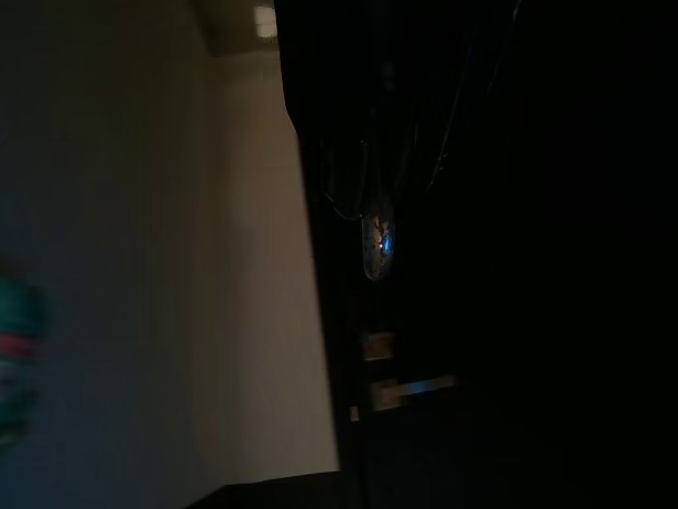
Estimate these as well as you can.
please estimate depth for the surface at x=269, y=365
Report lengths in millimetres.
Answer: 898
What depth would a depth sensor at the camera report for the surface at x=264, y=371? Report lengths in millimetres.
Answer: 892
Please tell me the depth of the surface at x=298, y=359 as seen from the camera. Report lengths in millimetres.
Answer: 911
How far does the camera sit from the surface at x=324, y=414? Report lengths in millimetres.
Answer: 874
Could you estimate how far the surface at x=290, y=495 is from the camera? Report lengths in millimetres.
Answer: 818
